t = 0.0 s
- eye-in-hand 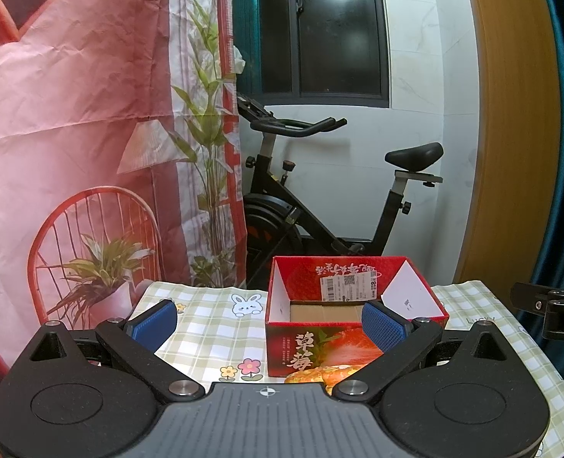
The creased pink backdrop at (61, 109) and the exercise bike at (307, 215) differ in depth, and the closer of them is the creased pink backdrop.
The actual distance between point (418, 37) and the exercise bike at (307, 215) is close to 105.7 cm.
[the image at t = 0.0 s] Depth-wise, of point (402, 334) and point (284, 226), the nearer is point (402, 334).
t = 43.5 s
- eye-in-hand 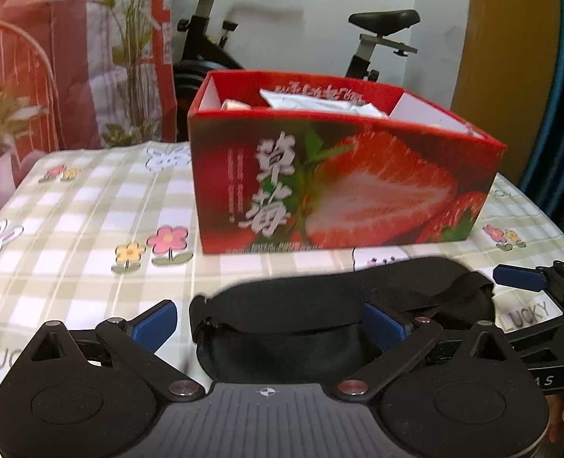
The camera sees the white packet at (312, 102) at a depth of 31.9 cm.
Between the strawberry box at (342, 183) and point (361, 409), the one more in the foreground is point (361, 409).
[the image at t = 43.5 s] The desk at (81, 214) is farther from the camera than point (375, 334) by 15.8 cm.
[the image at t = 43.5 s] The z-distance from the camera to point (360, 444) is 4.1 cm.
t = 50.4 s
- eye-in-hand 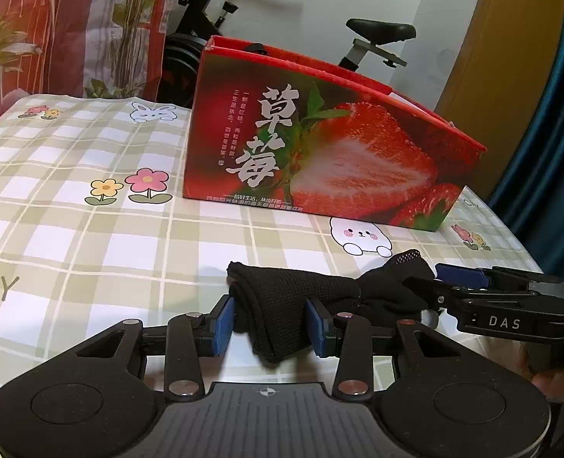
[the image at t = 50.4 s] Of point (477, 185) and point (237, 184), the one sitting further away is point (477, 185).
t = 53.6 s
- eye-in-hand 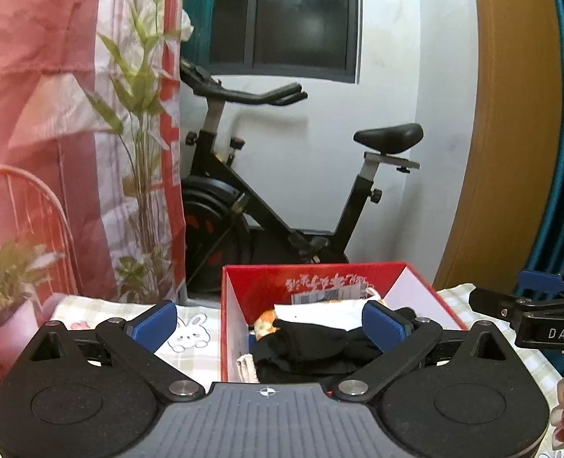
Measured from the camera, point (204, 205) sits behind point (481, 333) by 97.4 cm.
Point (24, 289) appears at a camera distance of 34.0 cm.
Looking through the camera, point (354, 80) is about 112.8 cm away.
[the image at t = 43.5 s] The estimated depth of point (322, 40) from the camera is 103.0 cm.
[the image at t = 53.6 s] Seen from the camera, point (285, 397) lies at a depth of 5.7 cm.
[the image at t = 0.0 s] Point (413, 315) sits 49.7 cm from the camera.
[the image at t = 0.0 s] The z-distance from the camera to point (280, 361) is 44.1 cm.
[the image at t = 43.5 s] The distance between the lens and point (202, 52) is 86.7 cm.
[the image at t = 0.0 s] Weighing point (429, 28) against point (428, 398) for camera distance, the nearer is point (428, 398).
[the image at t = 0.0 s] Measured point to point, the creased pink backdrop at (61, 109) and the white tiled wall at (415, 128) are 138.8 cm apart.
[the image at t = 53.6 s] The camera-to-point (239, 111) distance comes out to 120.5 cm.
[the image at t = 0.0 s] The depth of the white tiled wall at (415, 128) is 123.5 cm.
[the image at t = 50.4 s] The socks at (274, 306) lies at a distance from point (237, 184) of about 12.5 cm.
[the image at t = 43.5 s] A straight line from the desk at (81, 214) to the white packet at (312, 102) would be 30.5 cm long.
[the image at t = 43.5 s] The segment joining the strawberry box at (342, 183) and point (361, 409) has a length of 19.1 cm.
